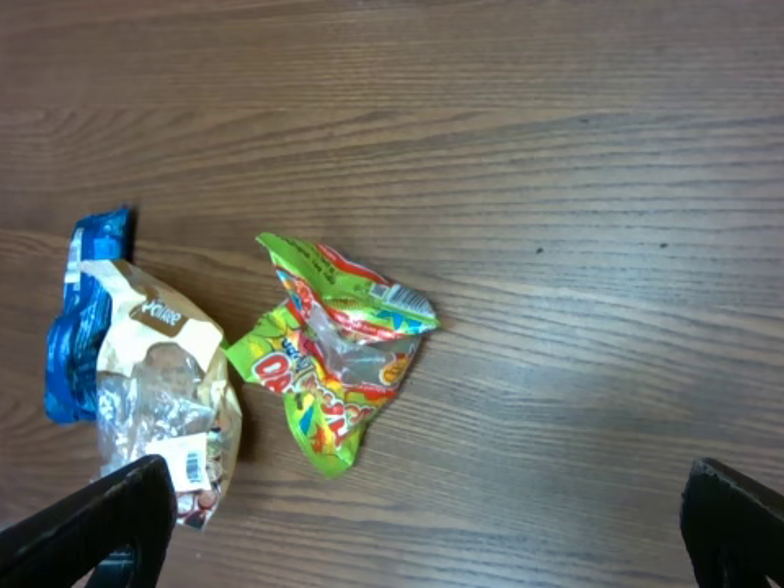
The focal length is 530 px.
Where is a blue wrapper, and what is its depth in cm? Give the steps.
Location: (100, 242)
Edge pixels: (62, 421), (105, 215)
Size in pixels = sqrt((105 - 62)^2 + (421 - 215)^2) = 210 px
True size: about 17.9 cm
Depth = focal length * true size / size in pixels = 530 * 17.9 / 210 = 45.2 cm
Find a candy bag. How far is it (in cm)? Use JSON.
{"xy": [170, 409], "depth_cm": 39.5}
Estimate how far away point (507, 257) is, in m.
0.37
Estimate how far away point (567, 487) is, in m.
0.34
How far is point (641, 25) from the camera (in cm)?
35.1
